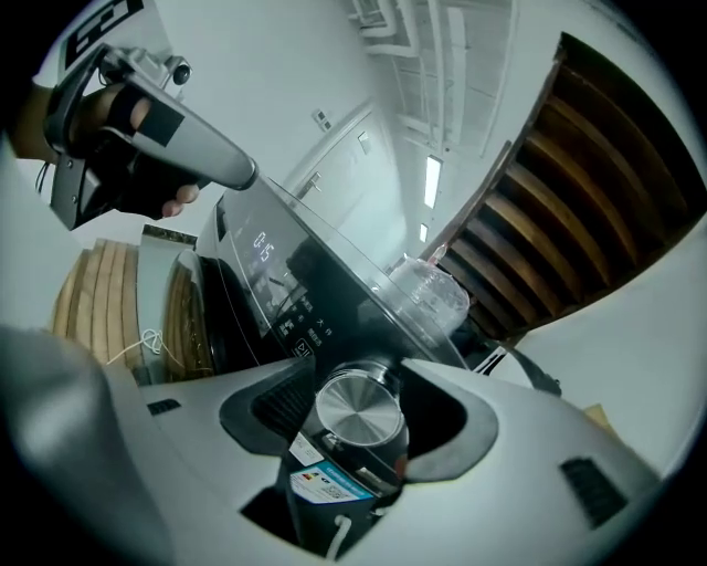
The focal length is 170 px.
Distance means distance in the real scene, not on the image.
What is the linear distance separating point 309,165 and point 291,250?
1618mm

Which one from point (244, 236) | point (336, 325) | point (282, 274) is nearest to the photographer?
point (336, 325)

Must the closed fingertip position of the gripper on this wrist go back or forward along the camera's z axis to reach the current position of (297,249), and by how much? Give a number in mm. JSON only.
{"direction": "forward", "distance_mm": 42}

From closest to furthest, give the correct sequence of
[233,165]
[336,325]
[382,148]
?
[233,165] → [336,325] → [382,148]

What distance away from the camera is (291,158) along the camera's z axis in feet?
3.863

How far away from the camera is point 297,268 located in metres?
0.145

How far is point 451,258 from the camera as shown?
1.637 m

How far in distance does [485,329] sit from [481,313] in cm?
20.9

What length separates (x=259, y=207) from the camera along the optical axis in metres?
0.192

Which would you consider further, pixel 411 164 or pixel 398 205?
pixel 398 205

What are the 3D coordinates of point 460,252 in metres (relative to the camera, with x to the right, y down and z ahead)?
(1.005, -0.260, 1.431)

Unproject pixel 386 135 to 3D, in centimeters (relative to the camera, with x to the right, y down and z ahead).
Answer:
(36.9, -170.2, 158.9)

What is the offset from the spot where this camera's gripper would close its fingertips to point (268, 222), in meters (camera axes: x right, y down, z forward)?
(-0.092, -0.119, 0.068)

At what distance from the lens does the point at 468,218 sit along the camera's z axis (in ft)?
3.804

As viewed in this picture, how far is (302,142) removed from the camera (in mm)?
1126

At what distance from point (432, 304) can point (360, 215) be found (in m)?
2.013

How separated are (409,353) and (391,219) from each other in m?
3.518

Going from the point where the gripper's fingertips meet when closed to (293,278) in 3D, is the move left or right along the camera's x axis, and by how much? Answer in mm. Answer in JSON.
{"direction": "left", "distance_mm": 48}

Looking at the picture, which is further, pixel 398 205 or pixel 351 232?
pixel 398 205

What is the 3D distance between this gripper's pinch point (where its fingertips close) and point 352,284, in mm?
52

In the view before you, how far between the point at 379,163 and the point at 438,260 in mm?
1602

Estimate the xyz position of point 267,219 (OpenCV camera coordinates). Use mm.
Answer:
(-102, -71, 177)

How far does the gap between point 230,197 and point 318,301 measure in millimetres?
297

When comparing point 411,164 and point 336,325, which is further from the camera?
point 411,164

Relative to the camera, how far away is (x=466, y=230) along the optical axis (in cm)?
129.6

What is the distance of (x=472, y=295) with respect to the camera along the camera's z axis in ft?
5.074

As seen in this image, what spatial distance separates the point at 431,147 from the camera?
4.995ft
